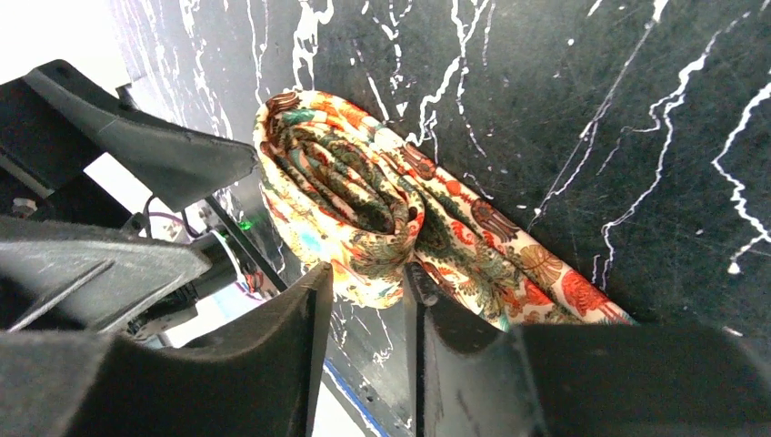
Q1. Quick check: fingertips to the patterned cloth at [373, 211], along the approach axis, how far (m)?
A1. 0.019

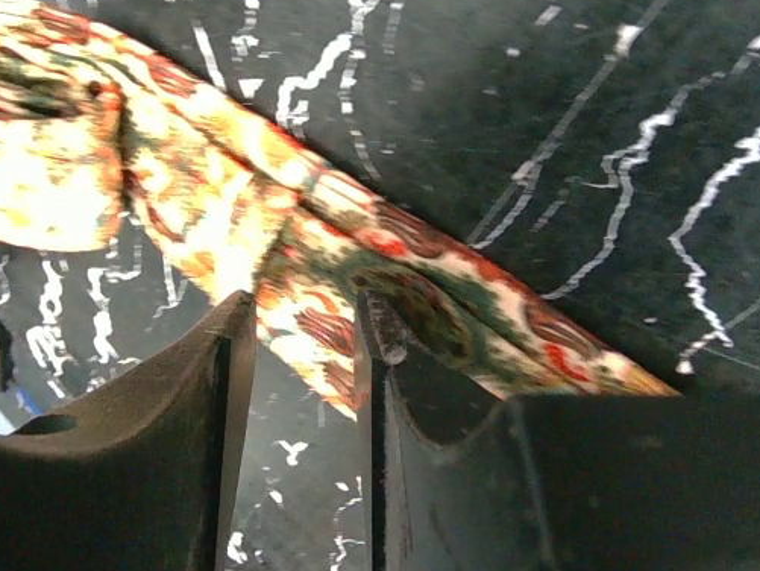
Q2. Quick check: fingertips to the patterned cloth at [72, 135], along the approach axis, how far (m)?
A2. 0.046

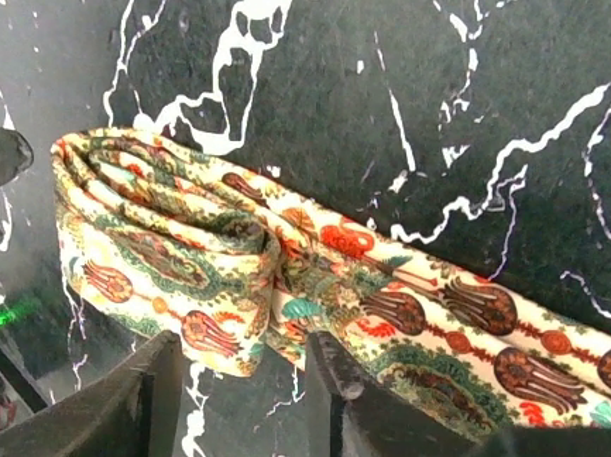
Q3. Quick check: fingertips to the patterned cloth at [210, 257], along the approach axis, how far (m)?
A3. 0.020

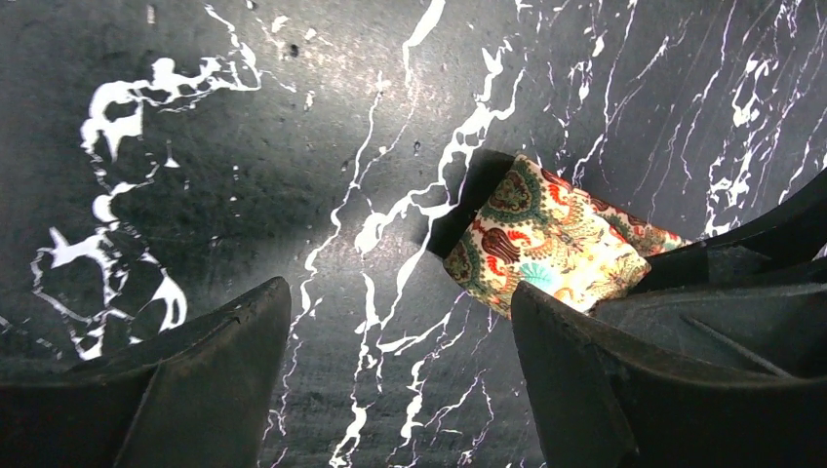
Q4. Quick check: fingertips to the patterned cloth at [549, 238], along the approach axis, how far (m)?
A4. 0.031

